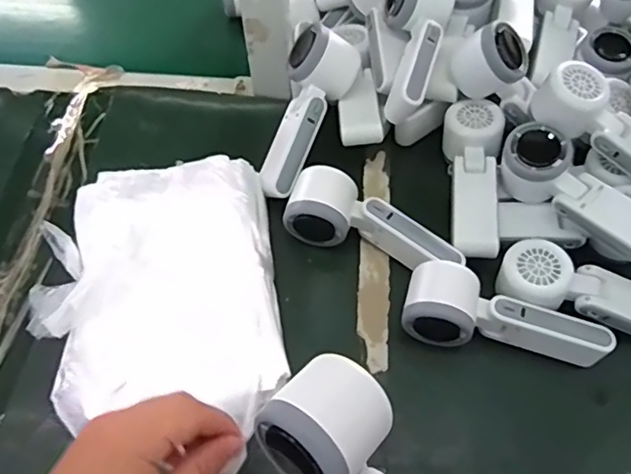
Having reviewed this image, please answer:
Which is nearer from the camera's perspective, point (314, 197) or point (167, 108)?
point (314, 197)

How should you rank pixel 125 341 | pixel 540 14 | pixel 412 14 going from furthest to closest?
pixel 540 14
pixel 412 14
pixel 125 341

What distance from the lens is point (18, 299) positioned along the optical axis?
508mm

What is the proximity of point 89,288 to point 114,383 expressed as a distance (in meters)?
0.08

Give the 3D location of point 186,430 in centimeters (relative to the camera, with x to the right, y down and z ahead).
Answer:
(-6.9, 10.5, 31.4)

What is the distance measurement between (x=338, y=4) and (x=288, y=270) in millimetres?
328

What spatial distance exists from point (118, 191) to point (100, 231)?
40 mm

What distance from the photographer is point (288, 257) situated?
52.1 cm

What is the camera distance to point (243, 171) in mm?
525

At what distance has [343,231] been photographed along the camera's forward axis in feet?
1.66

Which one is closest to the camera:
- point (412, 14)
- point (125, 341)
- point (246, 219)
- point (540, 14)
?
point (125, 341)

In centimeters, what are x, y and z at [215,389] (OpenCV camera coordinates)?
(-7.0, 10.6, 40.5)

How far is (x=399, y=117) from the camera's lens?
1.769 ft

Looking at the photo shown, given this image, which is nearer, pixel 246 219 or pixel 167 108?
pixel 246 219

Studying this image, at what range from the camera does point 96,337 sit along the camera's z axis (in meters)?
0.43

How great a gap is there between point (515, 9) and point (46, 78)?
1.689ft

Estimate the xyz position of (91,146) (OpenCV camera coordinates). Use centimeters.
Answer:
(-22.4, -9.1, 59.2)

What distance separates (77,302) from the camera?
441mm

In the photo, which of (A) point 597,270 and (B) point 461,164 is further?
(B) point 461,164

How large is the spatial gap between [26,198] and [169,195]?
17.0 centimetres

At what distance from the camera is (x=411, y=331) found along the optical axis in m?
0.47

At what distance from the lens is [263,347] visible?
1.379 ft

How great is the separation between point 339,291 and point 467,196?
0.14 m
